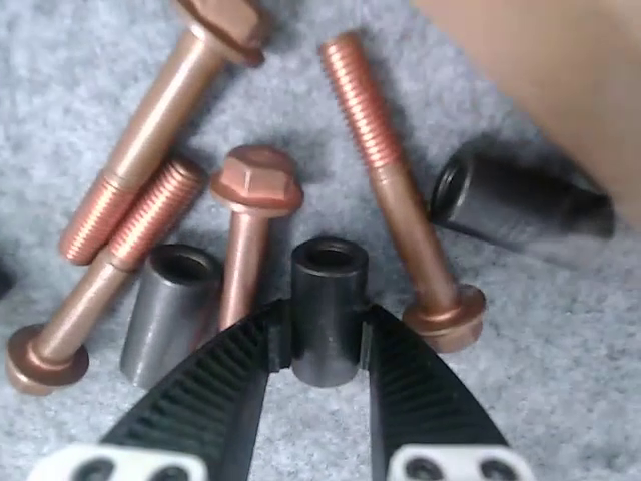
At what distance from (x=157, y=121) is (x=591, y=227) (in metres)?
0.085

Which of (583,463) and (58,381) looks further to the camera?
(583,463)

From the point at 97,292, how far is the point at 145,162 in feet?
0.110

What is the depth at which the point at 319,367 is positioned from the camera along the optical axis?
0.101 meters

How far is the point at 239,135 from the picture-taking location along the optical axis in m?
0.095

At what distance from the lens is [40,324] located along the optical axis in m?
0.115

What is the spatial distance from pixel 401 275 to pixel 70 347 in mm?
82

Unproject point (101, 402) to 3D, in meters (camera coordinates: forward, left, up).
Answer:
(0.131, 0.066, -0.047)

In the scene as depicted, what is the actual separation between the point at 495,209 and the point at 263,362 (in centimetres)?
5.7

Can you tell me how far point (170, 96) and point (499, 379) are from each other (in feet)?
0.352

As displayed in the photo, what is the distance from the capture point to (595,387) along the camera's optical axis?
0.125 metres

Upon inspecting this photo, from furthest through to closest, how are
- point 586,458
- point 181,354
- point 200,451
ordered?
point 586,458 > point 181,354 > point 200,451

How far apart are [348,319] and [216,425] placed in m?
0.033

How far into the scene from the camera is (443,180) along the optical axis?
9.4 cm

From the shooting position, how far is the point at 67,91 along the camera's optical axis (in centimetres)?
9.1

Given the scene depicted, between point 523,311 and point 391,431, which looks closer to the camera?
point 391,431

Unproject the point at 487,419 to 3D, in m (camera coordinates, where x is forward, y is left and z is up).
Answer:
(0.083, -0.029, -0.033)

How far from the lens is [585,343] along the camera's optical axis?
118mm

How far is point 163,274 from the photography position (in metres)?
0.095

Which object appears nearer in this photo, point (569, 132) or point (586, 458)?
point (569, 132)

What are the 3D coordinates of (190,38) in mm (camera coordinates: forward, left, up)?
(79, 24, 35)

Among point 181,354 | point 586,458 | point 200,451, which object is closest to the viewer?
point 200,451

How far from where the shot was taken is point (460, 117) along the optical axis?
0.092 metres
